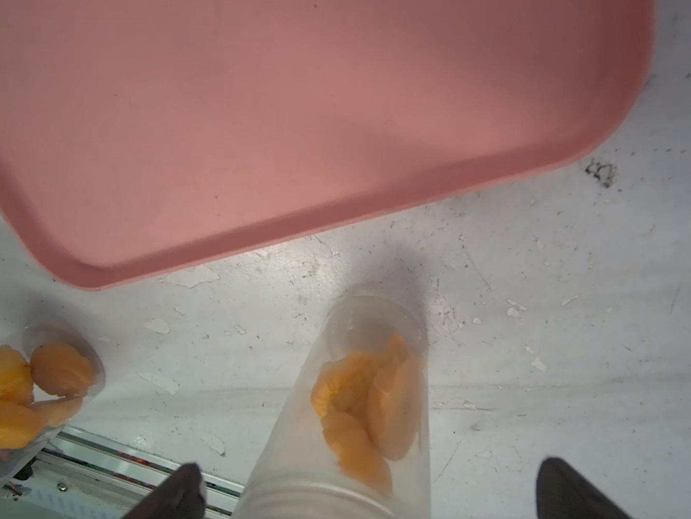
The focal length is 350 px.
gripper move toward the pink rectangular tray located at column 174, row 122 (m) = left: 0.09, then up: 0.08, then forward: 0.11
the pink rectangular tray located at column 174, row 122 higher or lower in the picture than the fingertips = higher
